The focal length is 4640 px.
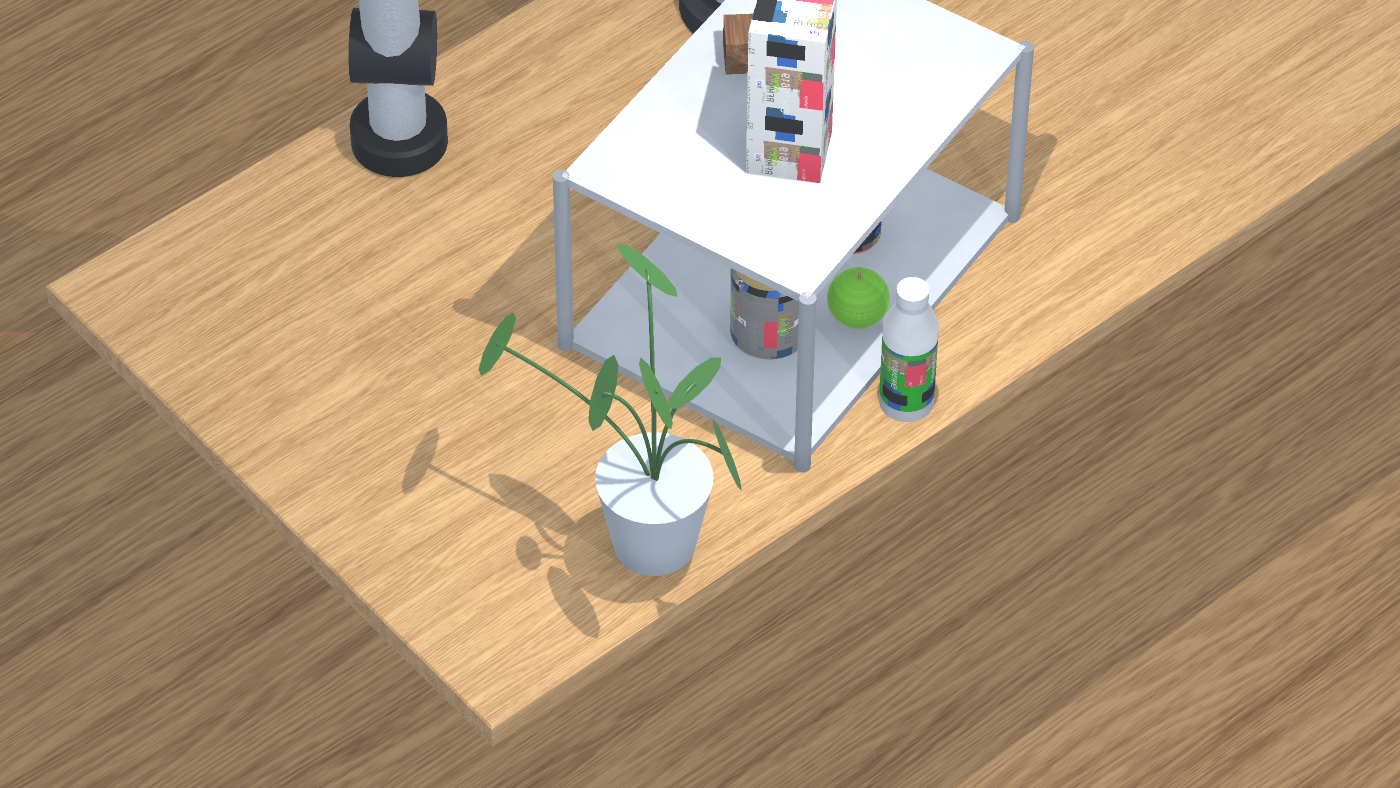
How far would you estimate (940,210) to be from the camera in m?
4.532

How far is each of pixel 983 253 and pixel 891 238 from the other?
9.1 cm

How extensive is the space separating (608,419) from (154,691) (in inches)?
38.40

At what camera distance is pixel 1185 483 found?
5.155 m

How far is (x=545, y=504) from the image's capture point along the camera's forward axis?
430.6 cm

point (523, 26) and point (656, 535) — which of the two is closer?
point (656, 535)

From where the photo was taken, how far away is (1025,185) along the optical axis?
4.569 meters

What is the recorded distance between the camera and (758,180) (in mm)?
4248

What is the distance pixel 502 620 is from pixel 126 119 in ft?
4.861

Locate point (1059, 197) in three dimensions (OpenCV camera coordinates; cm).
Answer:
(35.3, -19.3, 455.8)

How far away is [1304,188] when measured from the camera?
4573 mm

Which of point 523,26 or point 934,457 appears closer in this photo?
point 523,26

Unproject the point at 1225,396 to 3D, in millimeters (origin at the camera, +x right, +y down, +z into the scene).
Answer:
(593, 3, 5237)

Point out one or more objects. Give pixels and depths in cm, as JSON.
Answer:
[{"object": "bottle", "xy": [909, 353], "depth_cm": 429.7}]

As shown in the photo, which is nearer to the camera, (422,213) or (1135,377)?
(422,213)

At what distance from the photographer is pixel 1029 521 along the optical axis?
5119 mm

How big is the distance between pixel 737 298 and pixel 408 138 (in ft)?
1.348

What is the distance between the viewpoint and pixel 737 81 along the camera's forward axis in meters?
4.329
